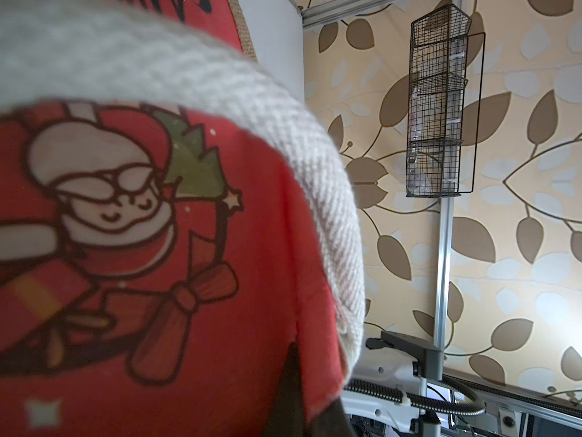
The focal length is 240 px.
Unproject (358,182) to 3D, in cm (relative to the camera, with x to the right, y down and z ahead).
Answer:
(21.5, -10.4, 75.2)

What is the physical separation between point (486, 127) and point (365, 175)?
317 millimetres

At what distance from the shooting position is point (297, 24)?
684 mm

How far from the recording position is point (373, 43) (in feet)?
2.21

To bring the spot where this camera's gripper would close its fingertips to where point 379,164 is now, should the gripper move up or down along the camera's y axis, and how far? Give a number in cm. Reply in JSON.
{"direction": "up", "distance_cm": 20.1}

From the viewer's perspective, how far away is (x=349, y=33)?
2.303 ft

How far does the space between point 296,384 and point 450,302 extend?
2.517ft

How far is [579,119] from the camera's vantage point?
48.7 cm

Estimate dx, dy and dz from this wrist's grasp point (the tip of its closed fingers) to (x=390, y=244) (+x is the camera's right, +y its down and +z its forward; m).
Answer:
(0.303, 0.023, 0.634)

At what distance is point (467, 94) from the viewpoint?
57.4 cm

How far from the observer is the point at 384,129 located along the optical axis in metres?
0.69

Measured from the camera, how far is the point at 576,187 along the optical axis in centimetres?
50.4

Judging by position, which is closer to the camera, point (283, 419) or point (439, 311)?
point (283, 419)

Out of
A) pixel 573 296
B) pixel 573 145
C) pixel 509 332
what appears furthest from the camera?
pixel 509 332

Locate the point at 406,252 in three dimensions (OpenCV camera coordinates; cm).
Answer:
(35.1, 9.7, 70.9)

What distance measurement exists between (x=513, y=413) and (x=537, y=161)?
613 mm

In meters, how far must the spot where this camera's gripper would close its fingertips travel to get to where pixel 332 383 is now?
0.03

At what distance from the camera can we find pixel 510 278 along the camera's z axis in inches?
23.11

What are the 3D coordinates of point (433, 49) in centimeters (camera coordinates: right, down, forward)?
(33.8, -37.2, 54.9)

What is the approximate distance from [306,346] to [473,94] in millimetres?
742

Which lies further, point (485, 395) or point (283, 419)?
point (485, 395)

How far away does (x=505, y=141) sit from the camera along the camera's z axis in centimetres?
55.3

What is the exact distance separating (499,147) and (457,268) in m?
0.31

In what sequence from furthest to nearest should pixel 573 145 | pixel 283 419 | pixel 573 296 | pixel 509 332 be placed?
pixel 509 332, pixel 573 296, pixel 573 145, pixel 283 419

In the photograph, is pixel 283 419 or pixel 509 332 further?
pixel 509 332

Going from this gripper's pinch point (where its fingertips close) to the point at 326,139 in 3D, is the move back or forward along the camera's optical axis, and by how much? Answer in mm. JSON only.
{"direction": "back", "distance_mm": 34}

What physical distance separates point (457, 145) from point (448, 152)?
24 millimetres
